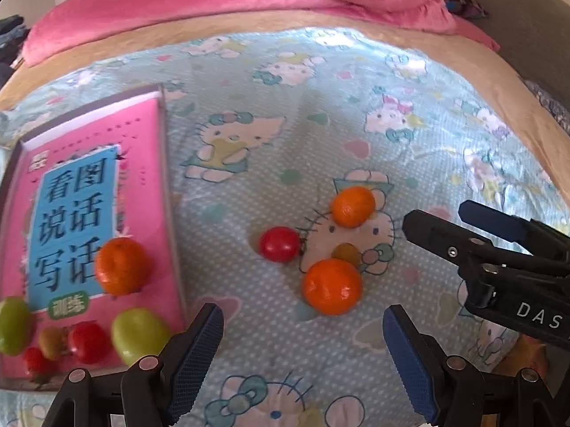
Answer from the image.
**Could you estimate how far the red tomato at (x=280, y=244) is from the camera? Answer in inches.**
8.0

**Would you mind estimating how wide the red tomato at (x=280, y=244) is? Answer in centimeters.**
3.1

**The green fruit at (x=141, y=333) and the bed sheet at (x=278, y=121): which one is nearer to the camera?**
green fruit

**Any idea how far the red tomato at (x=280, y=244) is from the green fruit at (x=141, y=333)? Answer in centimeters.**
11.8

